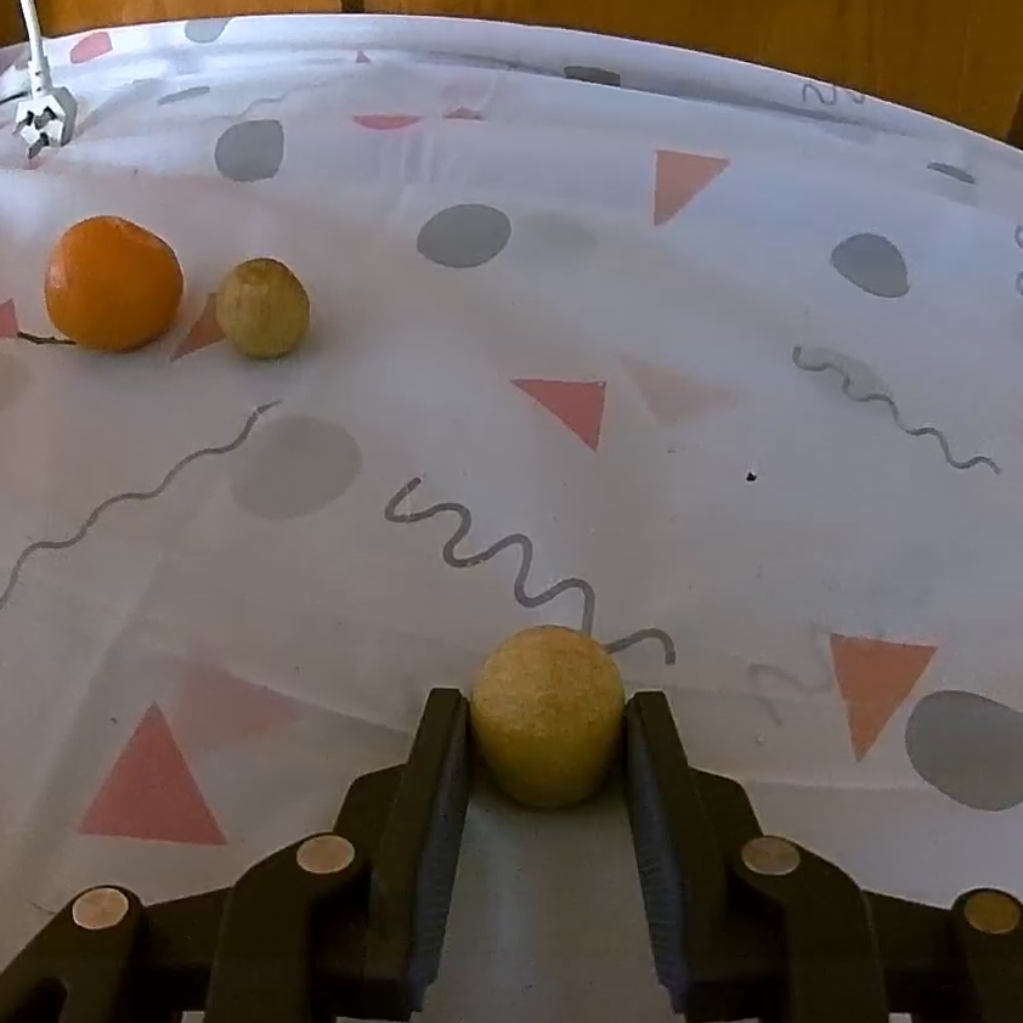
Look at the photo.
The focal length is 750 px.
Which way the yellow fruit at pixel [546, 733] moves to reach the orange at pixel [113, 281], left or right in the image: left.
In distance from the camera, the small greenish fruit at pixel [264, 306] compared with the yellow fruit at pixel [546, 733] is farther.
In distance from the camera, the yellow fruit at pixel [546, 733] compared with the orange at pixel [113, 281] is closer.
